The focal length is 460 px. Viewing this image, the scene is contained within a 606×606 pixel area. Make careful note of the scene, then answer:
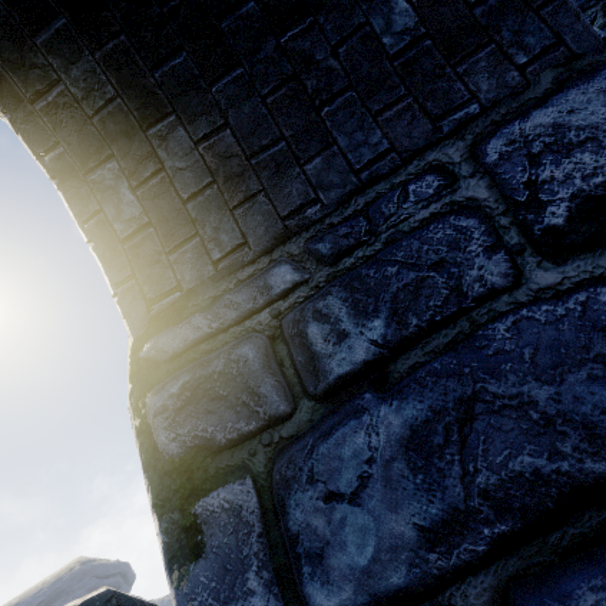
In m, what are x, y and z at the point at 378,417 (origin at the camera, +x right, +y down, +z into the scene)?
(0.24, 0.37, 1.44)

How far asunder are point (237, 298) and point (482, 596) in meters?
1.29

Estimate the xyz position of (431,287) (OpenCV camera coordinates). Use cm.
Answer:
(44, -5, 155)

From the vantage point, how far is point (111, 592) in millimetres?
2085

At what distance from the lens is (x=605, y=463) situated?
3.81 feet

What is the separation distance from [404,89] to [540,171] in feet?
2.10

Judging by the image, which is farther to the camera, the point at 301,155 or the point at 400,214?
the point at 301,155

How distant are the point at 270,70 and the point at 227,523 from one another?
1.77 m

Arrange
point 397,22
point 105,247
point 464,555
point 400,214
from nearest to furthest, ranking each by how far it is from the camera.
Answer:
point 464,555, point 400,214, point 397,22, point 105,247

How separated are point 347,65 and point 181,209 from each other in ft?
2.96

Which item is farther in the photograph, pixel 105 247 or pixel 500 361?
pixel 105 247

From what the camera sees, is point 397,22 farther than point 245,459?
Yes

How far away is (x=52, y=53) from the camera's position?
2046mm

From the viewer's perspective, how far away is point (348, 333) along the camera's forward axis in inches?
62.8

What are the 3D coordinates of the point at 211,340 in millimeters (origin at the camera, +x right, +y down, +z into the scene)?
(-358, 153, 1800)

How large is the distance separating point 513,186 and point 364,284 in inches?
23.3

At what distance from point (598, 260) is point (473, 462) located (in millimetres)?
719

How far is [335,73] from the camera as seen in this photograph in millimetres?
1968

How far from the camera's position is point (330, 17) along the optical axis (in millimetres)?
1975

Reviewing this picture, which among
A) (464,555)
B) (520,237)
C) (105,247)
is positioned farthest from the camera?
(105,247)

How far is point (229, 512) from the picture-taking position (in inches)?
58.6

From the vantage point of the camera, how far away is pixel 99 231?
2.14 metres

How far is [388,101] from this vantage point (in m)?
1.90
